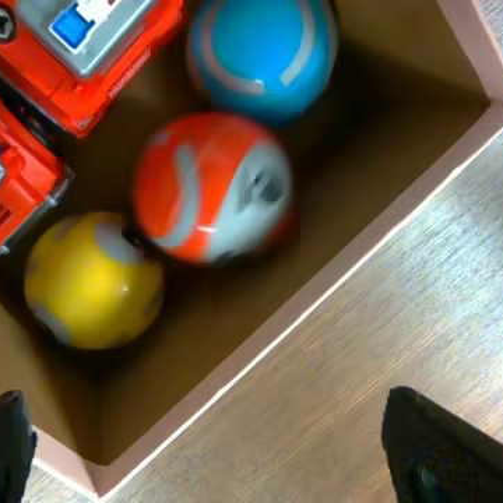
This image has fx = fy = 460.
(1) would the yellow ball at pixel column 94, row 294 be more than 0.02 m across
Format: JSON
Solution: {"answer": true}
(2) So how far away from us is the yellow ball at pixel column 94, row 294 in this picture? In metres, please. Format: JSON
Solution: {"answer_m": 0.176}
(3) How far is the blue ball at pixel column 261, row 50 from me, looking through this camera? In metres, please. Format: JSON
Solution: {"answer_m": 0.163}
